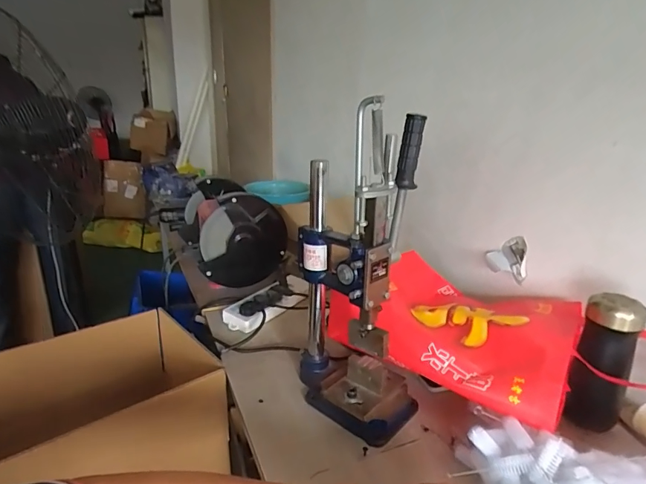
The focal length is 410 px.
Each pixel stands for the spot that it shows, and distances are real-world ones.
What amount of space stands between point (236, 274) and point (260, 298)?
146 millimetres

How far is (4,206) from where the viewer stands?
1425 millimetres

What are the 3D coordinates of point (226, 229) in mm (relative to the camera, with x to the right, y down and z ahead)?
(-235, -30, 1007)

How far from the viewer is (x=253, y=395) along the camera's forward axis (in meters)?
0.676

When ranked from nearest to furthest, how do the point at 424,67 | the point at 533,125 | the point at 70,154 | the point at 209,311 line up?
the point at 533,125 < the point at 209,311 < the point at 424,67 < the point at 70,154

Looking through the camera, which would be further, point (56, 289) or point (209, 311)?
point (56, 289)

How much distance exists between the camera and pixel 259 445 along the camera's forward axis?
596mm

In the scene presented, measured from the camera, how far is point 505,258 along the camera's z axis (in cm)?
91.5

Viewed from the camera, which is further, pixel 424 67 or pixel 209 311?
pixel 424 67

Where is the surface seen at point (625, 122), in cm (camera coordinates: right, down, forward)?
(49.5, -19.6, 67.8)

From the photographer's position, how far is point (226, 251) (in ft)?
3.387

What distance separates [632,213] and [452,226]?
0.457 metres

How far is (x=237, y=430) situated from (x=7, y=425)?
0.442 metres

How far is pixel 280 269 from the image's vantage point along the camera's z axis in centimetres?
113.2

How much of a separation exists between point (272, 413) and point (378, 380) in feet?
0.584

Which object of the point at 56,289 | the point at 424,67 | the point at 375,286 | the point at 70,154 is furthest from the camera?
the point at 56,289

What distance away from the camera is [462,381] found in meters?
0.588

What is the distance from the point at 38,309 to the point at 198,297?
1.014m

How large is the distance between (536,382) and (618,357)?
0.461 feet

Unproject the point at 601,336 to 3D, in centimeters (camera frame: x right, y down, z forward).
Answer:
(39.8, 13.5, 59.1)

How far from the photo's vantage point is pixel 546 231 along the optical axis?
2.733 feet

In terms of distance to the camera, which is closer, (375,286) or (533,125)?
(375,286)

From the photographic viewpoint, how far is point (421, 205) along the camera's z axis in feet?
4.072
